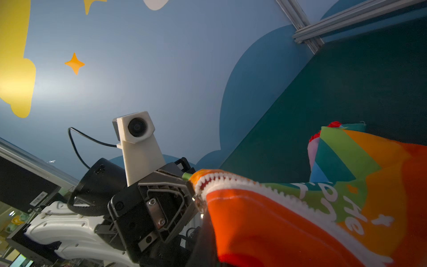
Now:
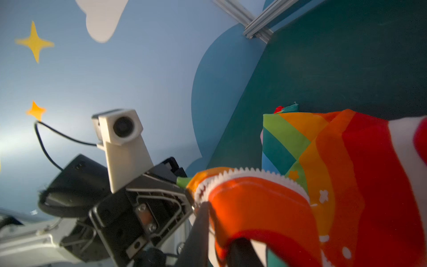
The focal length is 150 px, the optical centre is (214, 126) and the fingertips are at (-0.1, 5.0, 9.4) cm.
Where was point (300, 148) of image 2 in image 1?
[365, 170]
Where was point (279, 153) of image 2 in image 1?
[336, 167]
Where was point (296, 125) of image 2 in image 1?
[364, 146]
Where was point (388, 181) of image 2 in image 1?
out of view
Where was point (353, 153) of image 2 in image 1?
out of view
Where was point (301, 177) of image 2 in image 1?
[361, 196]
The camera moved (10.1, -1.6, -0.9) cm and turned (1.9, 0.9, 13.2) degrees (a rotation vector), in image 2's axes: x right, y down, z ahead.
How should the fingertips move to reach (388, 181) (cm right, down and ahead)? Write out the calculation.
Match in image 1: out of view, so can't triangulate
Estimated depth ≈ 13.8 cm
Right of the camera ≈ 16.0 cm
Down from the camera ≈ 4.8 cm
Offset = (right, down, depth) - fingertips = (16.0, 4.8, 13.8) - (-0.1, 5.0, 9.4) = (16.1, -0.2, 4.4) cm
Is that point where the fingertips would close? no
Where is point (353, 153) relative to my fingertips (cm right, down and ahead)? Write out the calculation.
Match in image 1: out of view, so can't triangulate
Estimated depth ≈ 16.0 cm
Right of the camera = (x - centre x) * depth / focal length = (353 - 214) * 16.0 / 150 = 14.8 cm
Down from the camera = (y - centre y) * depth / focal length = (153 - 126) * 16.0 / 150 = 2.9 cm
Offset = (right, down, depth) - fingertips = (14.8, 2.9, 16.0) - (-0.1, 5.0, 9.4) = (14.9, -2.1, 6.6) cm
Is that point where the fingertips would close? no
